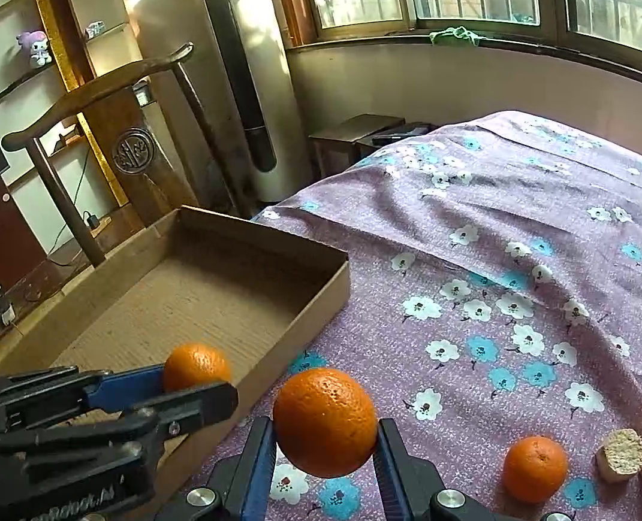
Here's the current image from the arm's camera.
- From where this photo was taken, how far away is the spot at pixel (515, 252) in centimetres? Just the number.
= 26.4
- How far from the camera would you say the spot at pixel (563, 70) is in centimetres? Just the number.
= 89.1
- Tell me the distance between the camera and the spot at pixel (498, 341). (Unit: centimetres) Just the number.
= 21.7
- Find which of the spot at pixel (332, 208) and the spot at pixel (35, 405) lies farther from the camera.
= spot at pixel (332, 208)
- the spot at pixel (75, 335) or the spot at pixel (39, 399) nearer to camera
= spot at pixel (39, 399)
